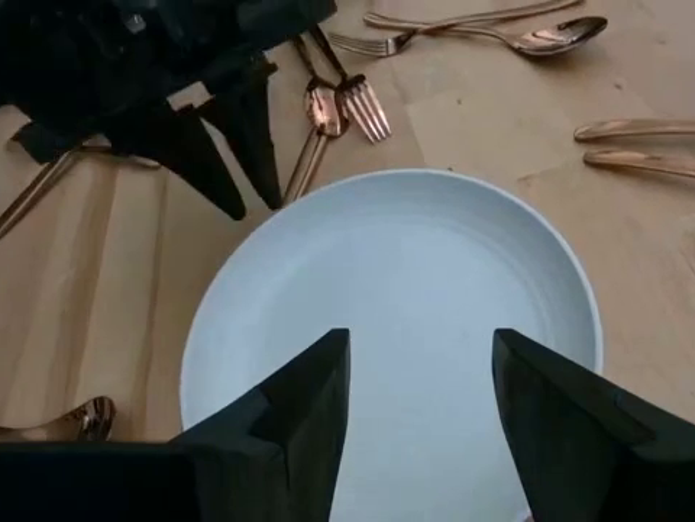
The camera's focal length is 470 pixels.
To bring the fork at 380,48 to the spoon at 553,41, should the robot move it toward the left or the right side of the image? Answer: right
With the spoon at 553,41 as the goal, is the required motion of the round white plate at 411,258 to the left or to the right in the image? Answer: right
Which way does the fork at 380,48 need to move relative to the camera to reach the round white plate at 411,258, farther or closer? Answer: closer
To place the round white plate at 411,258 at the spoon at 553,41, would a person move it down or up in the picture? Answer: up
